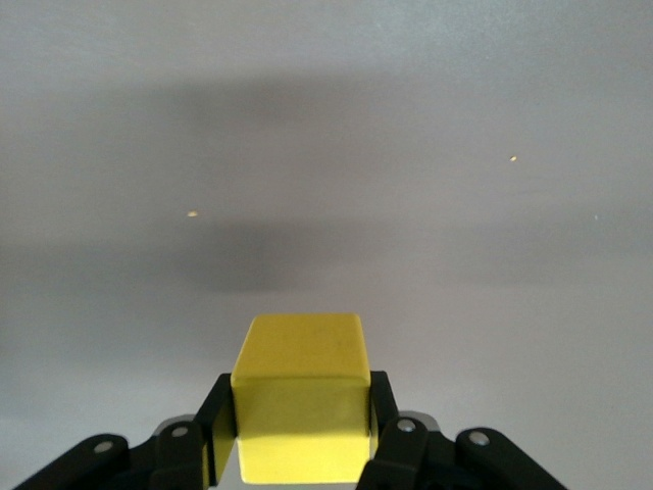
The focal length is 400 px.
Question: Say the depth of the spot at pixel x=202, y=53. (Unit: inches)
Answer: about 10.3in

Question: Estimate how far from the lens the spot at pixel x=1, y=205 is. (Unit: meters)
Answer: about 0.326m

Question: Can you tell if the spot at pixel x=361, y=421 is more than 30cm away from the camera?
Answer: no

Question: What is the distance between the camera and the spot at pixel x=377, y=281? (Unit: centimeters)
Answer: about 33.0cm

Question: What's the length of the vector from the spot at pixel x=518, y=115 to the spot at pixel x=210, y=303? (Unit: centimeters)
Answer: about 28.7cm

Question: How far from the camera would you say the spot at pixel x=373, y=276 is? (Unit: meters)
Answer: about 0.328m

